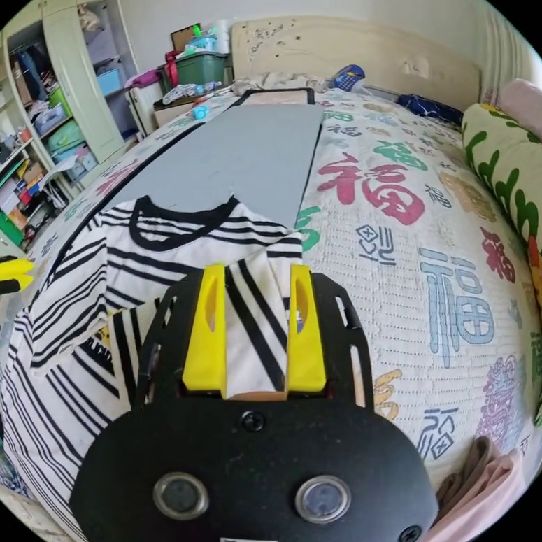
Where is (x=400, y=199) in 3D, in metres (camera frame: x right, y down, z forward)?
(0.335, -0.180, 0.432)

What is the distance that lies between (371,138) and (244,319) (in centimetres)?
85.1

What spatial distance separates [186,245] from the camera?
354 mm

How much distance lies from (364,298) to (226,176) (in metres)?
0.460

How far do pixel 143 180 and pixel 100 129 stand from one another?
2941 mm

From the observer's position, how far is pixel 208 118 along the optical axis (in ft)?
3.110

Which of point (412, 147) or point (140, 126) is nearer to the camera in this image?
point (412, 147)

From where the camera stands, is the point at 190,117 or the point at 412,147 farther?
the point at 190,117

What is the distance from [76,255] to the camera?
0.358m

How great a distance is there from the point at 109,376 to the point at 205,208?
38.9cm

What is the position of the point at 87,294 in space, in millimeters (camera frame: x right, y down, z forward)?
(-392, 52, 308)

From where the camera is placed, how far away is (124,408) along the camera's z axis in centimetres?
19.7

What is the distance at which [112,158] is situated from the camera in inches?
85.49

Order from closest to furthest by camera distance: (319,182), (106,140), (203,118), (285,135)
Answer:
(319,182) < (285,135) < (203,118) < (106,140)

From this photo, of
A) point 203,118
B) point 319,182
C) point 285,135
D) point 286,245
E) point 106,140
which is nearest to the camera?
point 286,245

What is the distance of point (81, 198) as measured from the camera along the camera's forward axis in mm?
591

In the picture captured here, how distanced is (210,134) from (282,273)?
798 millimetres

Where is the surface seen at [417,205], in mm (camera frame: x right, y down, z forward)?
(383, -166, 422)

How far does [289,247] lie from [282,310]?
104 mm

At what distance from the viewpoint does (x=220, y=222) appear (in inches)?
15.03

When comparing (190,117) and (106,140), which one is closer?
(190,117)

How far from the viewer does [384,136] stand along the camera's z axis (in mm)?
676

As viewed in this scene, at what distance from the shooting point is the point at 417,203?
42.6 cm
